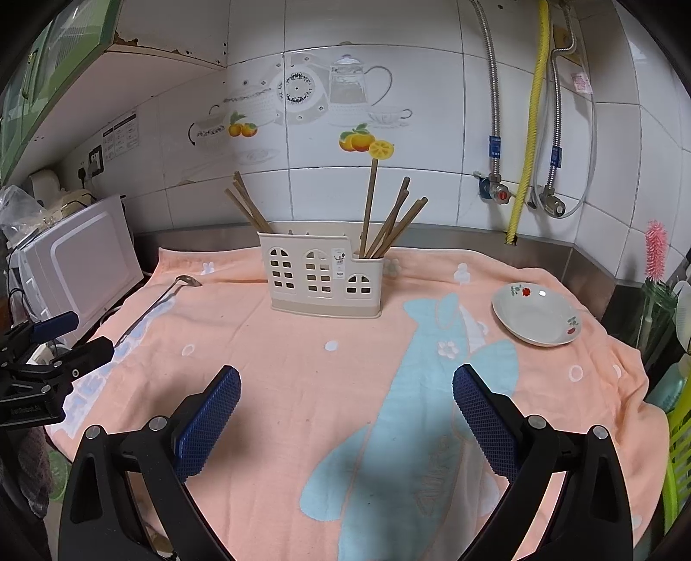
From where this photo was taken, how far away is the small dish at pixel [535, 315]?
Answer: 0.405 m
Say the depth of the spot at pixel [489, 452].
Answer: 0.070 m
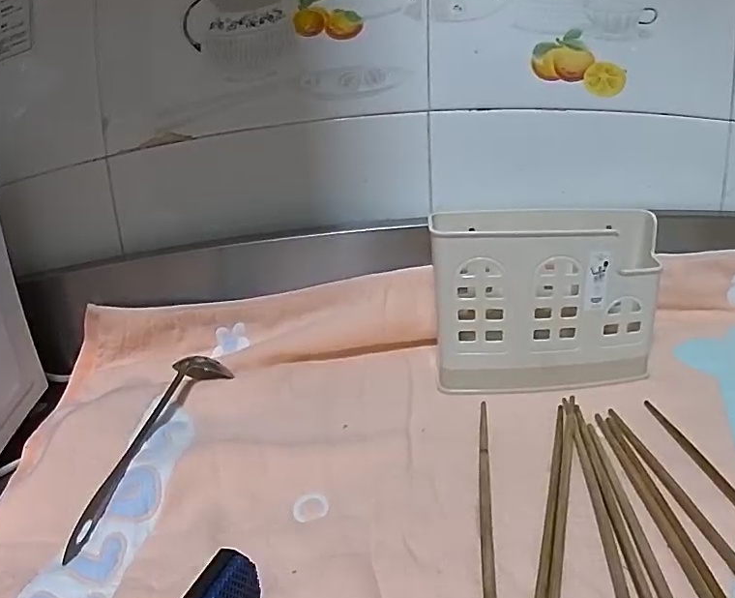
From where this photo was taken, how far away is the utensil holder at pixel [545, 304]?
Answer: 0.464 m
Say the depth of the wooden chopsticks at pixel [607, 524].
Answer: 0.332 m
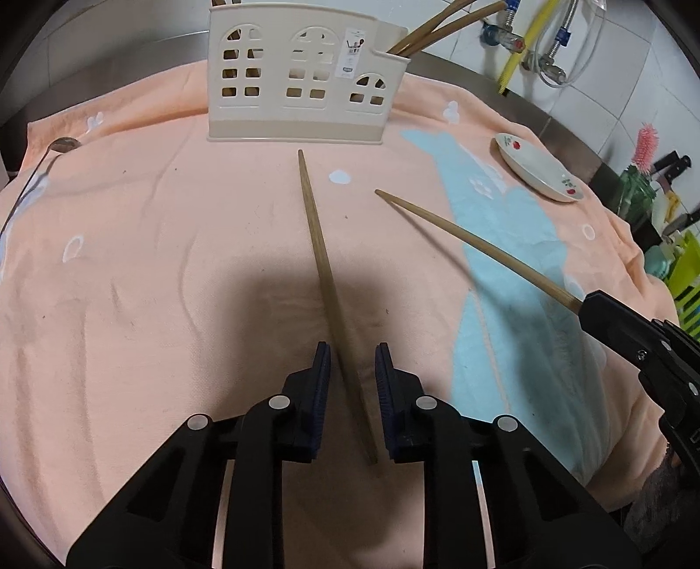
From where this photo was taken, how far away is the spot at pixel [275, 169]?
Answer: 0.205 m
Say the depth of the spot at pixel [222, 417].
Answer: 0.098 m
